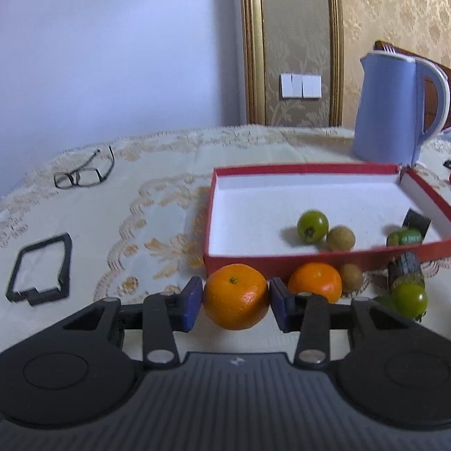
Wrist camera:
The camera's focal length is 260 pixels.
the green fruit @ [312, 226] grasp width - 3.4 cm
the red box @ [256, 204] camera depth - 33.7 cm
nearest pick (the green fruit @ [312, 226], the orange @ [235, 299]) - the orange
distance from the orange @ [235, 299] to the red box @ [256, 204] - 21.5 cm
